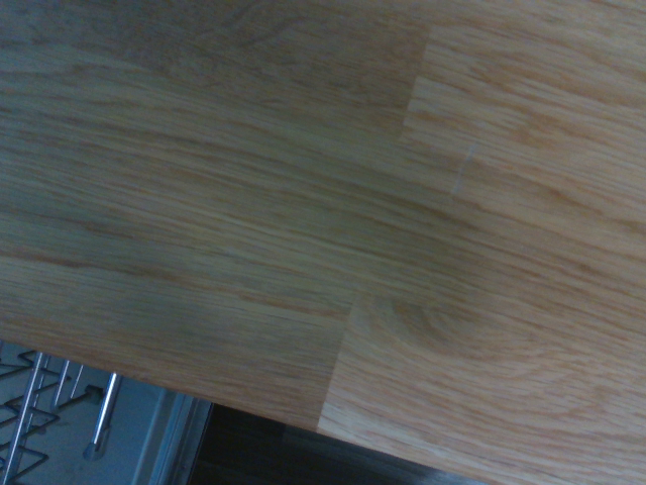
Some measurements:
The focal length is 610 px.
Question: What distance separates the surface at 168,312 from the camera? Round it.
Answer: 22 centimetres

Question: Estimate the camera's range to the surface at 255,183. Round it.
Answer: 22 centimetres

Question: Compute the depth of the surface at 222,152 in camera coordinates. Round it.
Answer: 22 centimetres

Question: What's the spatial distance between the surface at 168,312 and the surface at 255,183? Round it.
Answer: 6 centimetres

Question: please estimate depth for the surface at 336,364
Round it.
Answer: 22 centimetres

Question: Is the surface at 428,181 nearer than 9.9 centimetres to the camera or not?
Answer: No

